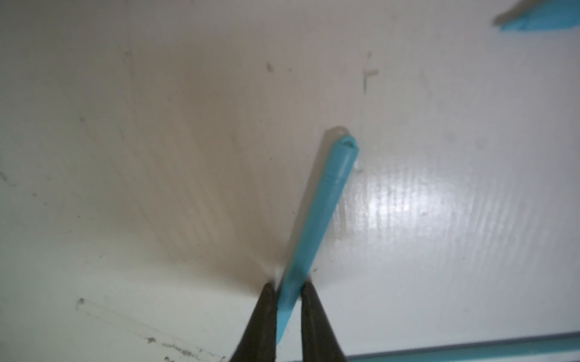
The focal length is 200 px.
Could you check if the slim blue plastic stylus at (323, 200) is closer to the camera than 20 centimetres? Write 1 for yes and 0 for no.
1
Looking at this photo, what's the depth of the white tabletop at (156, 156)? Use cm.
approx. 7.2 centimetres
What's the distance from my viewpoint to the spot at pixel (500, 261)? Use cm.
approx. 8.3 centimetres
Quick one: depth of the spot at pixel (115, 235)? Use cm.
approx. 8.8 centimetres
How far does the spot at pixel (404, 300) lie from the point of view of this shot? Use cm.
approx. 9.5 centimetres
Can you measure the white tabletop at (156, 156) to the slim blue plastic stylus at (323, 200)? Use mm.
approx. 61 millimetres
